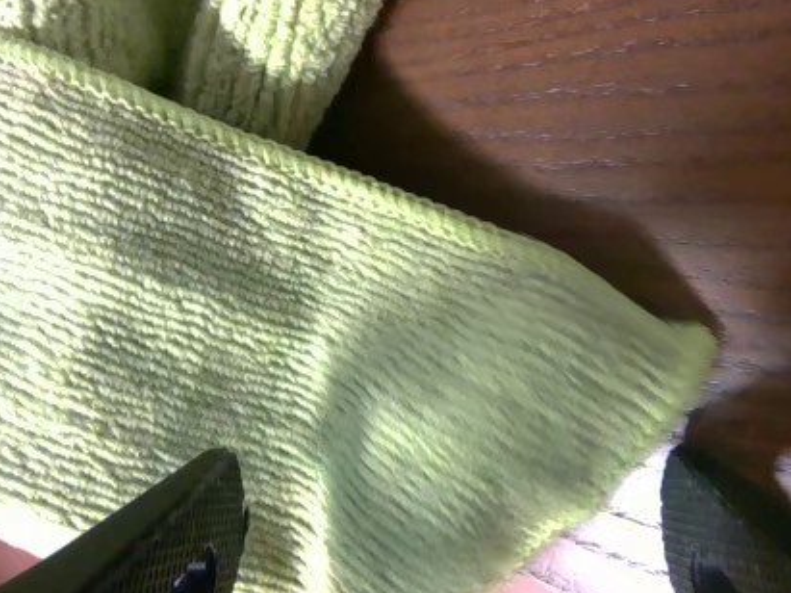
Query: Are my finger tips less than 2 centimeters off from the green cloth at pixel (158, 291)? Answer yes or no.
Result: no
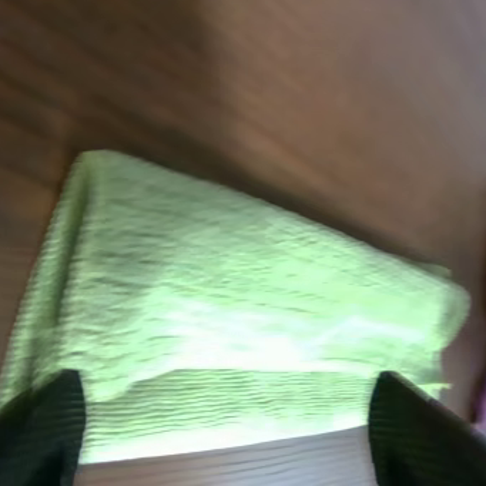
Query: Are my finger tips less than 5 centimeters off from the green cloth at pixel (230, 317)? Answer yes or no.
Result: no
